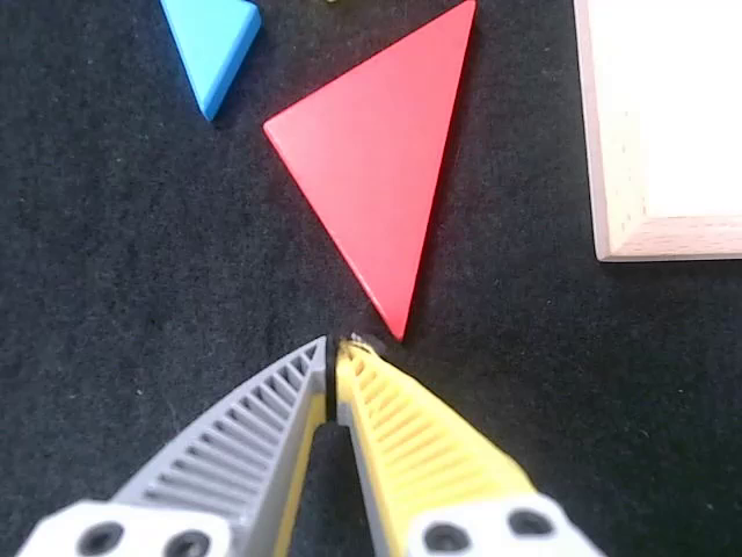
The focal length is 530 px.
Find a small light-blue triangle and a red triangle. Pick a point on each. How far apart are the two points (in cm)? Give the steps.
Small light-blue triangle: pixel (215, 31), depth ≈ 14.7 cm
Red triangle: pixel (362, 144), depth ≈ 14.3 cm
Gap in the image plane ≈ 5.2 cm
Depth gap = 14.7 - 14.3 = 0.4 cm
Straight-line distance = sqrt(gap in the image plane^2 + depth gap^2) = sqrt(5.2^2 + 0.4^2) = 5.2 cm
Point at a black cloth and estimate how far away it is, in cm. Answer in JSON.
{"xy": [171, 263], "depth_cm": 14.7}
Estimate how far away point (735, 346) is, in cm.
13.6
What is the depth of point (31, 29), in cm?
15.8
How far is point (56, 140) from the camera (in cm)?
15.3
